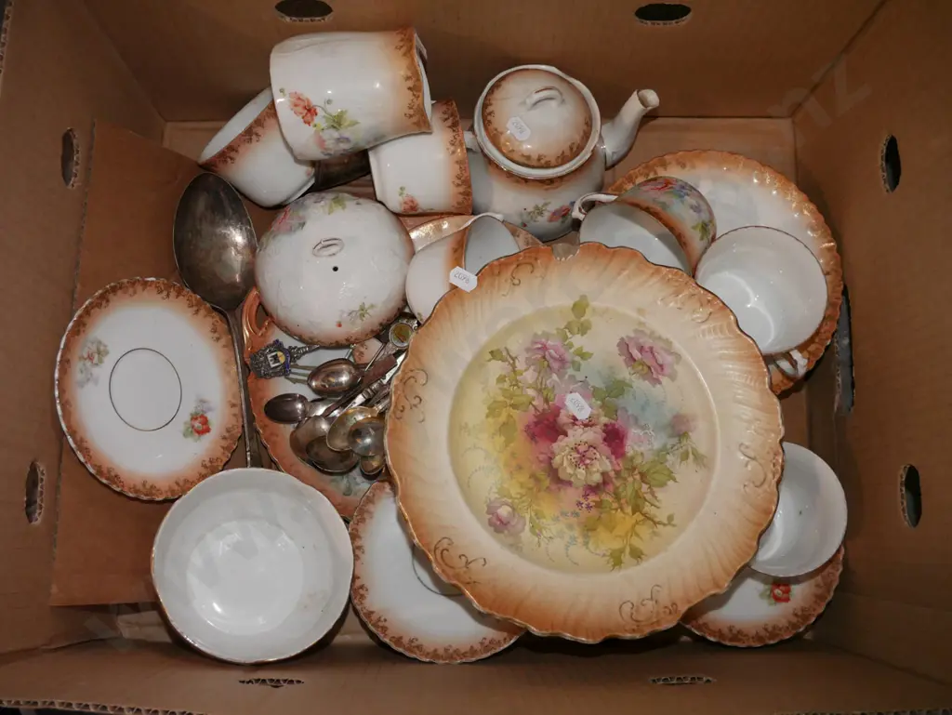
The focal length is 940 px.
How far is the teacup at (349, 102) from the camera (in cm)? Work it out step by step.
Endpoints: (272, 94), (429, 94)
Actual size ≈ 10.3 cm
Apparent size = 429 − 272 = 157 px
Depth = focal length × actual size / apparent size = 940 × 10.3 / 157 = 61.7 cm
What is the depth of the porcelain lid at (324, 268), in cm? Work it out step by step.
Endpoints: (254, 260), (411, 260)
Actual size ≈ 11.2 cm
Apparent size = 411 − 254 = 157 px
Depth = focal length × actual size / apparent size = 940 × 11.2 / 157 = 67.1 cm
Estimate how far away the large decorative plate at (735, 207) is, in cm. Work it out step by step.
Endpoints: (646, 160), (815, 365)
Actual size ≈ 19.1 cm
Apparent size = √((815 − 646)² + (365 − 160)²) = 266 px
Depth = focal length × actual size / apparent size = 940 × 19.1 / 266 = 67.5 cm
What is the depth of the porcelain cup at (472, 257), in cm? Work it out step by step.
Endpoints: (409, 308), (524, 231)
Actual size ≈ 9.8 cm
Apparent size = √((524 − 409)² + (308 − 231)²) = 138 px
Depth = focal length × actual size / apparent size = 940 × 9.8 / 138 = 66.8 cm
